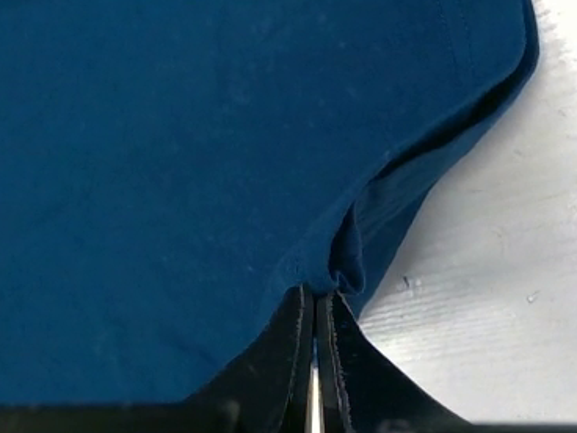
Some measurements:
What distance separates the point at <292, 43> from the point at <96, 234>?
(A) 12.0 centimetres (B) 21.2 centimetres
(A) 12.0 centimetres
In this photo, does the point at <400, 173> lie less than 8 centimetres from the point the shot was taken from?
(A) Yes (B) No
(B) No
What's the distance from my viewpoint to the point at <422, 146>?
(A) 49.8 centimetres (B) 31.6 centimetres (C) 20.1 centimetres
(C) 20.1 centimetres
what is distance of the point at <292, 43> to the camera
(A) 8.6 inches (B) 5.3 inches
(A) 8.6 inches
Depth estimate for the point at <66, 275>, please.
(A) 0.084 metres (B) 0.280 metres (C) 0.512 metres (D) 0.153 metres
(B) 0.280 metres
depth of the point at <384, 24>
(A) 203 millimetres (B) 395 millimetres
(A) 203 millimetres
